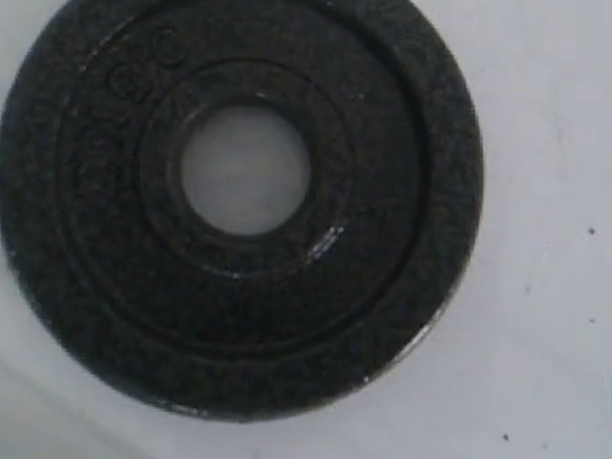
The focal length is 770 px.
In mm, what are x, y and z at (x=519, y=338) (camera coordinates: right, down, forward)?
(44, 22, 164)

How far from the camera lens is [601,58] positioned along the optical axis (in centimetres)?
16.5

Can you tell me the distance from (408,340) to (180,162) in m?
0.054

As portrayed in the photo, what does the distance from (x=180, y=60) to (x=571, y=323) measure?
9.6 cm

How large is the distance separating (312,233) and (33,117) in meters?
0.056

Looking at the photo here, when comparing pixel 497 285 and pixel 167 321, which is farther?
pixel 497 285

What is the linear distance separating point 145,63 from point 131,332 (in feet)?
0.163

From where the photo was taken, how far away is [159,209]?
143 mm

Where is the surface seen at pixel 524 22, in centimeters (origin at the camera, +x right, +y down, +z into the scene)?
(4.7, -4.4, 16.3)

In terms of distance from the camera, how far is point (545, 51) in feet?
0.537

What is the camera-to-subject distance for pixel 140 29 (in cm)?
14.3

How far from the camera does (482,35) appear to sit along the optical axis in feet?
0.533

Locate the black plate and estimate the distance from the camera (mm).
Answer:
[241, 172], 152 mm

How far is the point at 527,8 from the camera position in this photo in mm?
163

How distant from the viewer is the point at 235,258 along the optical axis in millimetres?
145

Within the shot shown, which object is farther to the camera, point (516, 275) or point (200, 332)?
point (516, 275)

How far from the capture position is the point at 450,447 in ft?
0.536
